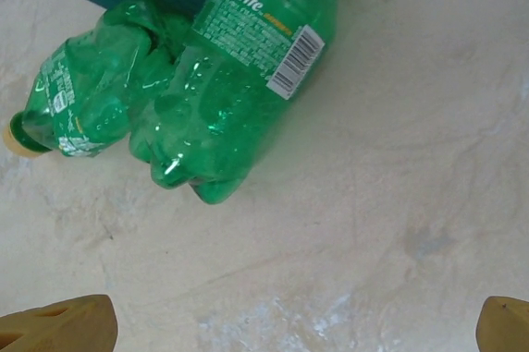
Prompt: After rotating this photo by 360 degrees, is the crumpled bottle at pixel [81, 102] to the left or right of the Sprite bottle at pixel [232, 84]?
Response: left

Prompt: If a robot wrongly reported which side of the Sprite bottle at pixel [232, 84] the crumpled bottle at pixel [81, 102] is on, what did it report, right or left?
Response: right

